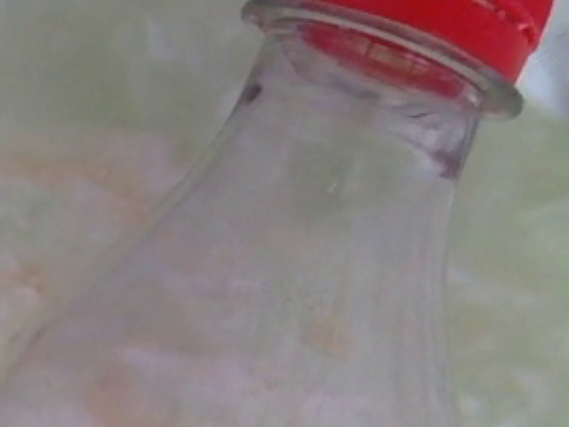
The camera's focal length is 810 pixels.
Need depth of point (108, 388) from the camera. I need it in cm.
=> about 7.7 cm
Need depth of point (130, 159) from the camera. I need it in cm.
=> about 21.8 cm
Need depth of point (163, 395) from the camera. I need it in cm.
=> about 7.6 cm
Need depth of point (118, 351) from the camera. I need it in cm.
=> about 7.9 cm
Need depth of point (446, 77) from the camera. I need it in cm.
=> about 8.7 cm
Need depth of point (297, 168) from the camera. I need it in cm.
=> about 8.6 cm
